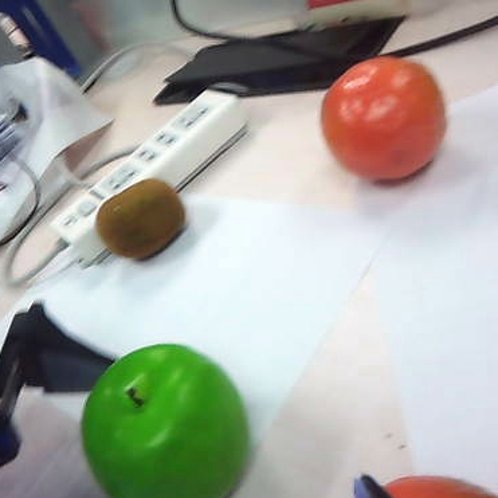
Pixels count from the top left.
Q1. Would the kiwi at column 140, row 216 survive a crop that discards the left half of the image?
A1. no

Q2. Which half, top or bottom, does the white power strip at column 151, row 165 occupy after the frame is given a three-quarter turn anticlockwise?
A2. top

